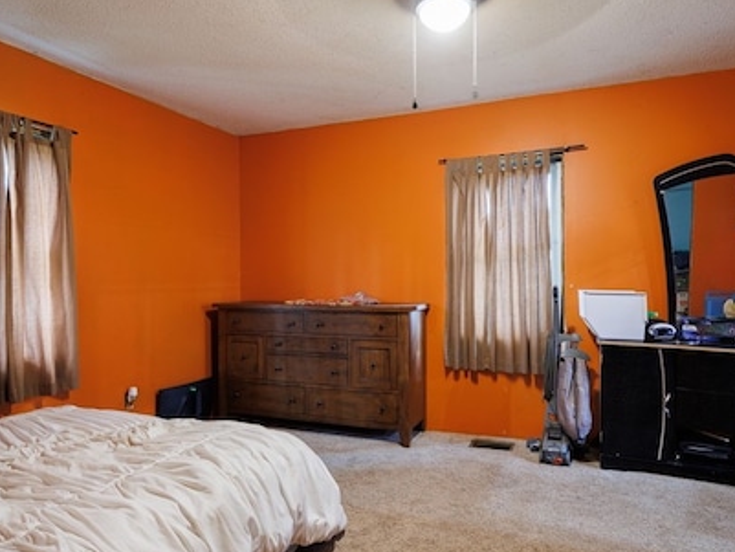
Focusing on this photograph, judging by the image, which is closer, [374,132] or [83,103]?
[83,103]

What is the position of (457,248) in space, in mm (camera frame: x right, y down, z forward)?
(716, -218, 4041)

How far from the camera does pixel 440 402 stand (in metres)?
4.14

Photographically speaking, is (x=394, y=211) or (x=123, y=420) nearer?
(x=123, y=420)

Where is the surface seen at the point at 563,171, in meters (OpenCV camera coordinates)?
(1.46, -0.78, 3.77)

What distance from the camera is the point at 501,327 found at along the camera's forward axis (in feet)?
12.7

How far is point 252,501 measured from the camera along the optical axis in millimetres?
1765

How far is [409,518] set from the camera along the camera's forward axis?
2.55 metres

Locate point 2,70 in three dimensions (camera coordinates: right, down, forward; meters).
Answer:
(-2.08, -1.17, 2.86)

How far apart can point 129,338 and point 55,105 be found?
163 cm

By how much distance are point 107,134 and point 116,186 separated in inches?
14.0

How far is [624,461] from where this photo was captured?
3.18m

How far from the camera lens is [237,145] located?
486 centimetres

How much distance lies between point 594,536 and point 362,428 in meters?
2.01

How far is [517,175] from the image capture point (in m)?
3.83

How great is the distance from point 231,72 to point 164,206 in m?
1.26

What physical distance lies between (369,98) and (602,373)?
101 inches

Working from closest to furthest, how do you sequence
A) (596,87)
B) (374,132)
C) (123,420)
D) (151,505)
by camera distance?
(151,505) → (123,420) → (596,87) → (374,132)

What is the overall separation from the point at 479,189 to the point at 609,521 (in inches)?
94.9

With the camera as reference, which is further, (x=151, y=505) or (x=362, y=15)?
(x=362, y=15)

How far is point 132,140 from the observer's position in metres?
3.73

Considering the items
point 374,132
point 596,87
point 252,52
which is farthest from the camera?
point 374,132

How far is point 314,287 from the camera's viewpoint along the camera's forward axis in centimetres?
460
